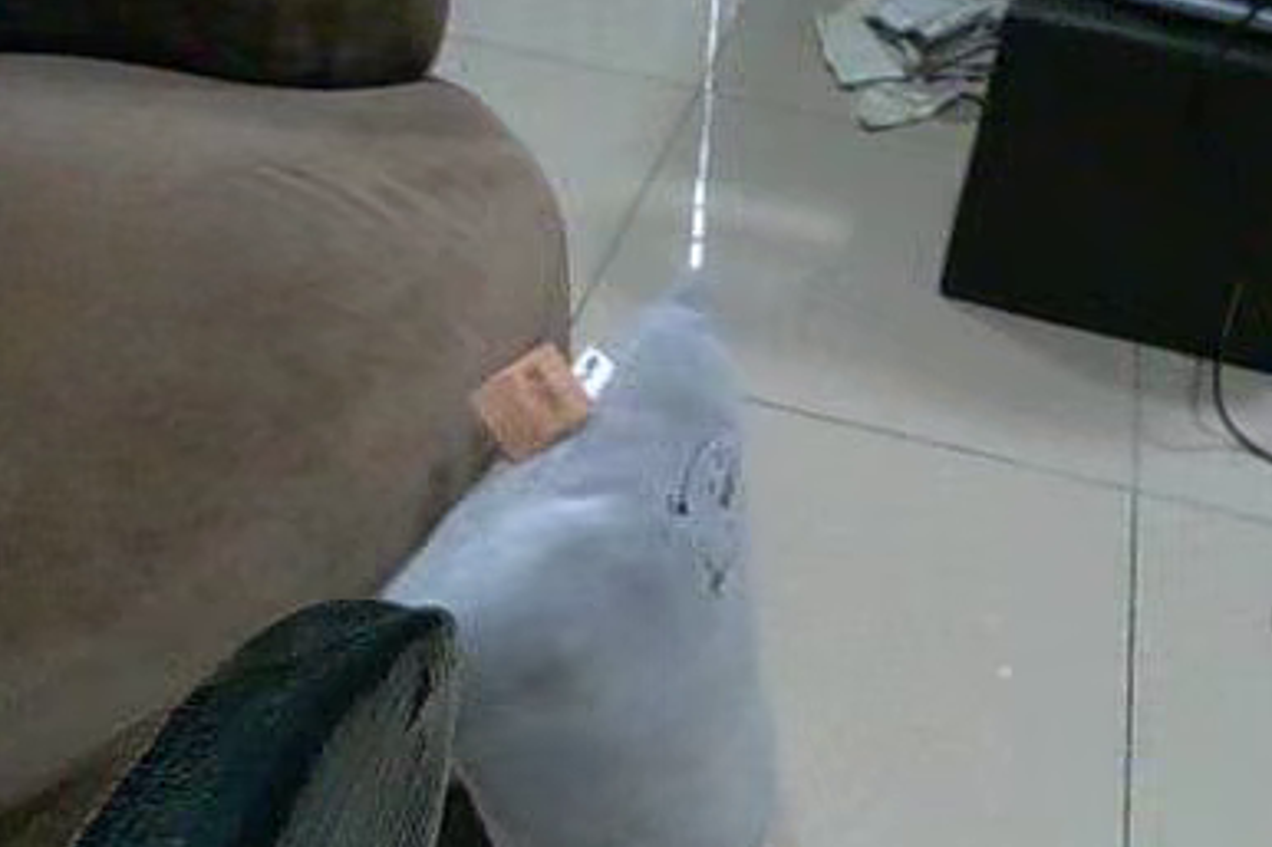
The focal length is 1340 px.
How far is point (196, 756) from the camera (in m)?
0.07
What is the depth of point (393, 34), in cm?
81.6
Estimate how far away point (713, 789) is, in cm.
75.4
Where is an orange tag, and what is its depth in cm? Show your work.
Position in the image: (528, 407)
Edge pixels: (492, 430), (574, 375)
Size in the image = √((574 − 492)² + (430 − 375)²) = 99 px
Actual size ≈ 4.5 cm
Depth = focal length × actual size ÷ size in the image = 1340 × 4.5 ÷ 99 = 60.9 cm
